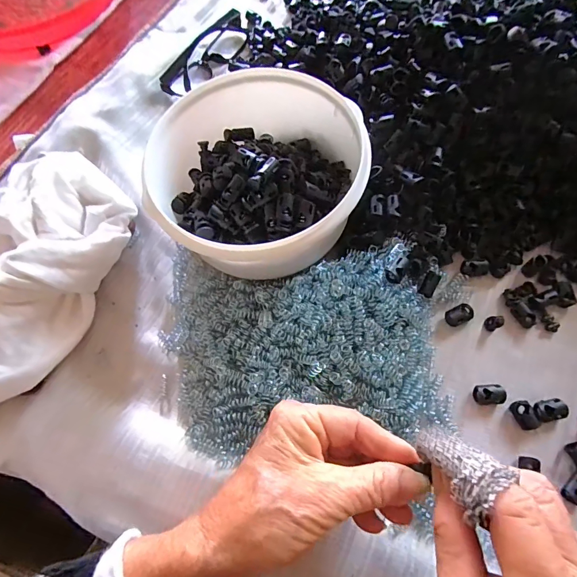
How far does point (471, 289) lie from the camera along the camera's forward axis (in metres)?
0.32

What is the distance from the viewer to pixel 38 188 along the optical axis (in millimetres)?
290

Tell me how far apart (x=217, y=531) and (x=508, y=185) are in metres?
0.33

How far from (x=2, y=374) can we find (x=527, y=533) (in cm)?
32.3

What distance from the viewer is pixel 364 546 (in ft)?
0.78

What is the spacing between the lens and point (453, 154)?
31.1 cm

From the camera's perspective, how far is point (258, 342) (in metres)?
0.28

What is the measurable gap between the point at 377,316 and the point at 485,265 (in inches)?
4.47

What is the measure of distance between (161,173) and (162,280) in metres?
0.09

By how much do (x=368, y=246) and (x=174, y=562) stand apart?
0.24 metres

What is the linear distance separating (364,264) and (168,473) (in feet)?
0.68

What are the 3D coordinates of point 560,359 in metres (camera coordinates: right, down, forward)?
(0.210, 0.055, 0.293)

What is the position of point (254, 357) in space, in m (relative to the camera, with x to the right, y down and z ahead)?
(-0.025, 0.051, 0.279)

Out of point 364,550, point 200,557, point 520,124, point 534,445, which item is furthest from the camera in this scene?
point 520,124

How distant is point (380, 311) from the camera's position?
0.28 metres

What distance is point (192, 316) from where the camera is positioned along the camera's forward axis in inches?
12.08

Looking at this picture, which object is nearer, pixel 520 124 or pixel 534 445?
pixel 534 445

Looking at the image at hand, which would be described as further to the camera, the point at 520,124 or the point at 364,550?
the point at 520,124

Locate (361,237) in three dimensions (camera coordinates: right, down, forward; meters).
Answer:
(0.059, -0.041, 0.308)

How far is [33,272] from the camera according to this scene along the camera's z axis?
0.27 metres

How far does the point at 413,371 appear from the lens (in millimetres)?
280

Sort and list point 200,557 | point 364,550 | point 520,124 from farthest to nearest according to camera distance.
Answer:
1. point 520,124
2. point 364,550
3. point 200,557

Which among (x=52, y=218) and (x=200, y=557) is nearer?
(x=200, y=557)
